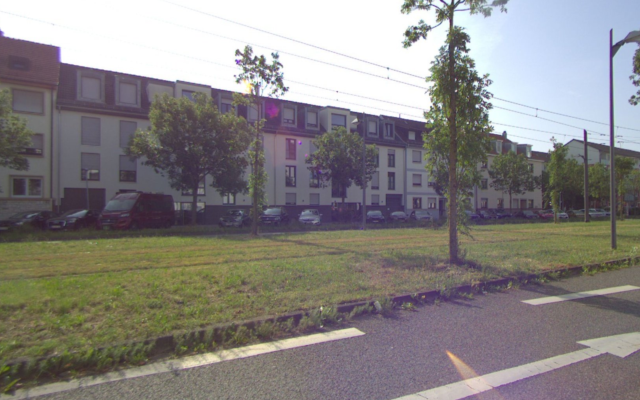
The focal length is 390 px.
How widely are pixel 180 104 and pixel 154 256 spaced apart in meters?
17.3

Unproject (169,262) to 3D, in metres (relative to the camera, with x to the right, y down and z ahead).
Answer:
(-3.22, 1.30, 8.52)

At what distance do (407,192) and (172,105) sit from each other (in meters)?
33.1

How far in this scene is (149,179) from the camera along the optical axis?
34605mm

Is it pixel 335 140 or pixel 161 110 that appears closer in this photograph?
pixel 161 110

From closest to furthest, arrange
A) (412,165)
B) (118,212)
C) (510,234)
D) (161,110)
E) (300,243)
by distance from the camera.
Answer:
1. (300,243)
2. (510,234)
3. (118,212)
4. (161,110)
5. (412,165)

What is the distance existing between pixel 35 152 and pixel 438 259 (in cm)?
3356

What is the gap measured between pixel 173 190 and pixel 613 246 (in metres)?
33.1

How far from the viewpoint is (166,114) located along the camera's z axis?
25.5 metres

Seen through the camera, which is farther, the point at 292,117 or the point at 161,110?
the point at 292,117

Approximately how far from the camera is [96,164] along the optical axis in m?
32.7

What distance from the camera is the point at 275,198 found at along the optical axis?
4077cm

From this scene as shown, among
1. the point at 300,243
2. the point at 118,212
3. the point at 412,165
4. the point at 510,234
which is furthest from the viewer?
the point at 412,165

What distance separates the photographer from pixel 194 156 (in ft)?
80.1

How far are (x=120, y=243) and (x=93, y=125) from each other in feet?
78.7

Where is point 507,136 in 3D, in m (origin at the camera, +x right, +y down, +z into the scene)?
(34.35, -11.18, 68.56)

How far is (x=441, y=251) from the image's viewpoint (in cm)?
893

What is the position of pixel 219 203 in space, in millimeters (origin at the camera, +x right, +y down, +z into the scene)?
(-9657, 308, 37806)

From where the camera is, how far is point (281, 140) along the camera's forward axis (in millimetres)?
41180

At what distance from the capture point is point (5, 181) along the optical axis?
29.7m

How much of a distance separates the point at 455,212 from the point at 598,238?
8246mm

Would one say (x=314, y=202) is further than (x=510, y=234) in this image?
Yes

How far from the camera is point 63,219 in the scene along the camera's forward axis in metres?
22.5
